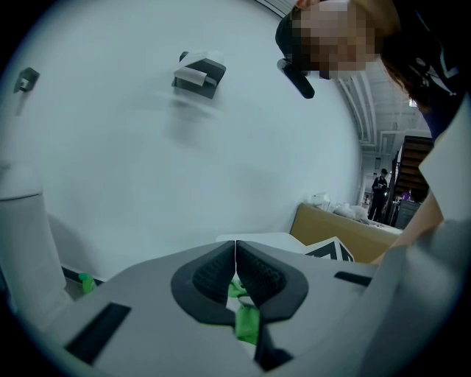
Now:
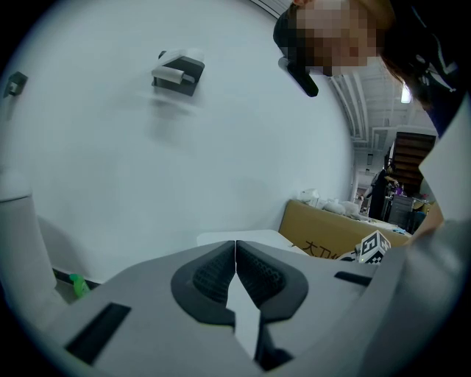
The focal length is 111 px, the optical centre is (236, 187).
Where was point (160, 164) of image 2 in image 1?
[180, 165]
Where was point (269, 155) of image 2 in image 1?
[283, 159]
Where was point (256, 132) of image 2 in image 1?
[272, 136]
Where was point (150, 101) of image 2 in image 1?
[170, 101]
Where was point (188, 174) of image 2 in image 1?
[207, 176]
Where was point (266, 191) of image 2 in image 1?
[279, 194]
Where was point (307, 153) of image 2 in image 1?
[317, 157]
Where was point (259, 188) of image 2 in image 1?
[273, 191]
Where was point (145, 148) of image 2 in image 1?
[164, 148]
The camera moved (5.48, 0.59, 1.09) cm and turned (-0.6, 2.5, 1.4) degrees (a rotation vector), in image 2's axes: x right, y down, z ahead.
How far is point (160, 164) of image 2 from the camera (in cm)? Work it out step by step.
Match in image 1: (180, 165)
Lens distortion: too large to triangulate
Estimated depth ≈ 37.5 cm
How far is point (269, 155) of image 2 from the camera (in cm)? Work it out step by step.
Match in image 1: (283, 159)
Lens distortion: small
Corrected for the turn = (283, 159) rotated by (0.6, -2.5, -1.4) degrees = (277, 157)
Parallax in x = 277 − 269 = 8 px, too small to triangulate
Estimated depth ≈ 61.6 cm
